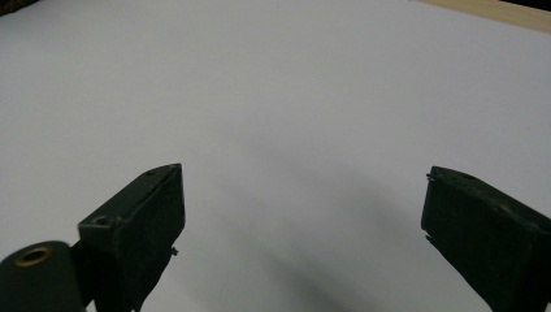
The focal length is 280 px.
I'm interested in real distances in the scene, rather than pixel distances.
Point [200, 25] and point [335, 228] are 23 cm apart.
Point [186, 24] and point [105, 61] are 8 cm apart.
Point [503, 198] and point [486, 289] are 2 cm apart.
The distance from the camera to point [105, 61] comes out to 25 cm.
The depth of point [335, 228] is 15 cm.
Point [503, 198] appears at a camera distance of 7 cm.
